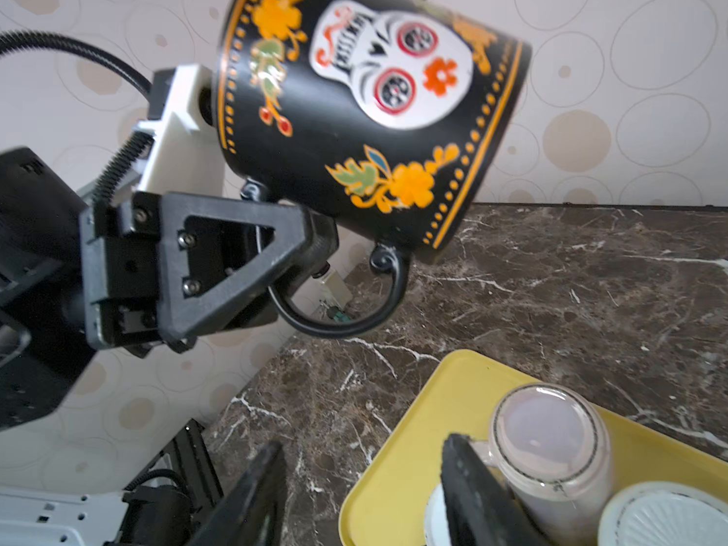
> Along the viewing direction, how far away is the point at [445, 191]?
11 cm.
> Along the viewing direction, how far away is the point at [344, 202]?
13 cm.
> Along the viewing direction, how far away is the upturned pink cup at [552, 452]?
24 cm.
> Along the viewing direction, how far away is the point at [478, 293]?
55 cm.
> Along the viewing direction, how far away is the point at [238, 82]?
11 cm.
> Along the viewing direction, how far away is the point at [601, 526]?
23 cm.
